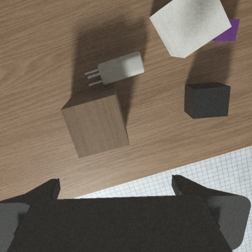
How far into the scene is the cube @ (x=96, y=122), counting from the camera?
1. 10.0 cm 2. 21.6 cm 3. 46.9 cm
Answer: 2
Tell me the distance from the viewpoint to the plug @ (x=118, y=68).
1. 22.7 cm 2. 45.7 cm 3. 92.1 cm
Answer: 1
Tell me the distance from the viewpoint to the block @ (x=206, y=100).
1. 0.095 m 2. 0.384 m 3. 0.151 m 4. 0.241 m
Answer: 4
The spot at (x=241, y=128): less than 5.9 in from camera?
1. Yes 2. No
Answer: 2
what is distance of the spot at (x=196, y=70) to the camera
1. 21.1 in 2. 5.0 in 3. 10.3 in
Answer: 3
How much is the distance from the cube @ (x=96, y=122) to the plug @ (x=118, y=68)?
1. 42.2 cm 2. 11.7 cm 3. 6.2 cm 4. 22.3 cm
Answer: 3
